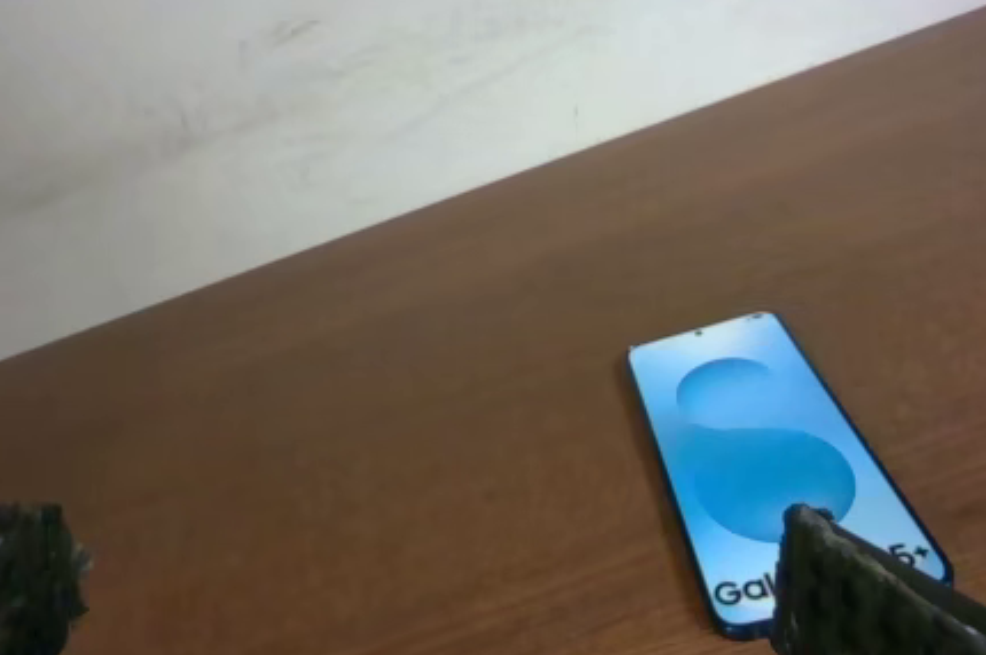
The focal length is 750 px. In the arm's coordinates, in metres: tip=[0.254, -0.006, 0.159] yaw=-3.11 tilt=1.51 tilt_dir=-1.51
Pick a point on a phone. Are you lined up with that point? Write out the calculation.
Phone: pixel (762, 445)
Where the gripper would land if lowered straight down: below the image
Offset right in the image ≈ 0.078 m
Offset up in the image ≈ 0.163 m
Image right, in the arm's axes = (cos(yaw), sin(yaw)) = (cos(-3.11), sin(-3.11)) = (-1.000, -0.032)
Image up, in the arm's axes = (-sin(yaw), cos(yaw)) = (0.032, -1.000)
Move = offset right × image right + offset up × image up = 0.078 × (-1.000, -0.032) + 0.163 × (0.032, -1.000) = (-0.073, -0.165) m
Target = tip + move = (0.254, -0.006) + (-0.073, -0.165) = (0.181, -0.171) m
Length of the move = √((-0.073)² + (-0.165)²) = 0.180 m
Lined up (within 0.02 m)? 0.180 ≥ 0.02, so no
